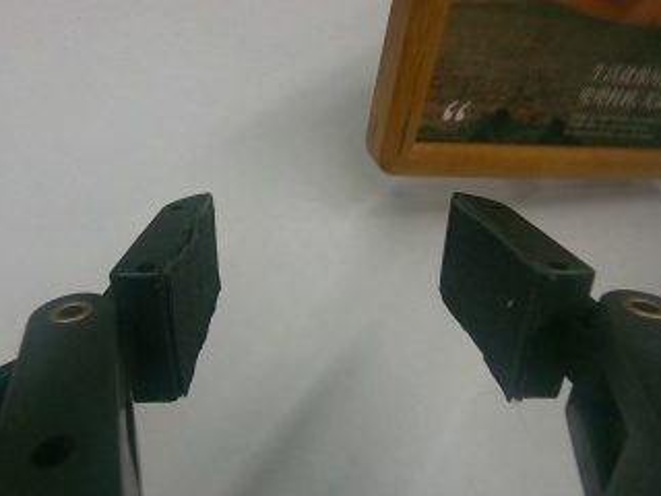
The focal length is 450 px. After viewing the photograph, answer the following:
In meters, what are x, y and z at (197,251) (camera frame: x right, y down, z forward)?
(-0.027, 0.001, 0.090)

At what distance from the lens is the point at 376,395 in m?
0.150

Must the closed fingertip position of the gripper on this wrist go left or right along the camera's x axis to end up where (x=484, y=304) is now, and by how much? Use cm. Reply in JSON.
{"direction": "right", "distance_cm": 3.3}

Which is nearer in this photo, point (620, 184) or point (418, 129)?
point (418, 129)

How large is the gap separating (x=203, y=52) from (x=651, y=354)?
10.77 inches

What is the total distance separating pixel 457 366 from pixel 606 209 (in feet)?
0.427

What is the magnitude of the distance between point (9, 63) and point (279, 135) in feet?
0.516

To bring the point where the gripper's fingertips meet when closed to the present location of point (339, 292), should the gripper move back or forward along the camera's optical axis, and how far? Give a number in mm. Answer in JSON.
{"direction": "forward", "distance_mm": 67}

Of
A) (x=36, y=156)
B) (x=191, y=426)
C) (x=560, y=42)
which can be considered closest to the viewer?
(x=191, y=426)

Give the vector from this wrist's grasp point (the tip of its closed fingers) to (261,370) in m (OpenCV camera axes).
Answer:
(-0.021, 0.046, 0.041)

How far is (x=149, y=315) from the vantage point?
73 millimetres

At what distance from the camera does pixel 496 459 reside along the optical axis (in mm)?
143

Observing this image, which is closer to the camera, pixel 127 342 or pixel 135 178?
pixel 127 342

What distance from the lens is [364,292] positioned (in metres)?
0.176

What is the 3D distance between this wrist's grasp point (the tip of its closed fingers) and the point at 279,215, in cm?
9.0

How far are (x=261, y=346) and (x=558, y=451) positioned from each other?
4.05 inches

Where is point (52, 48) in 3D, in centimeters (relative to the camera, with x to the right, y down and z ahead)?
(-16.2, -11.6, 25.1)

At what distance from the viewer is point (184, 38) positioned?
27.8cm

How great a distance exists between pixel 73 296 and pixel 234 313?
8.8 cm

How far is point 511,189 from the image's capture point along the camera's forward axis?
230 millimetres

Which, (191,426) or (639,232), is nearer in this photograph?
(191,426)

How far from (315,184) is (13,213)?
0.418ft

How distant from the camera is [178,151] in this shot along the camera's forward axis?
21.0 cm

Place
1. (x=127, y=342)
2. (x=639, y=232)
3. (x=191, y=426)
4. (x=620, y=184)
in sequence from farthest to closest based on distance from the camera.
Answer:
(x=620, y=184)
(x=639, y=232)
(x=191, y=426)
(x=127, y=342)

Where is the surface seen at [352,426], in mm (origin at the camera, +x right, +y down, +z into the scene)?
(7, 57, 142)

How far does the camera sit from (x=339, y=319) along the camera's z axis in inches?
6.55

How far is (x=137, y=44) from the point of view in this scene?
265 mm
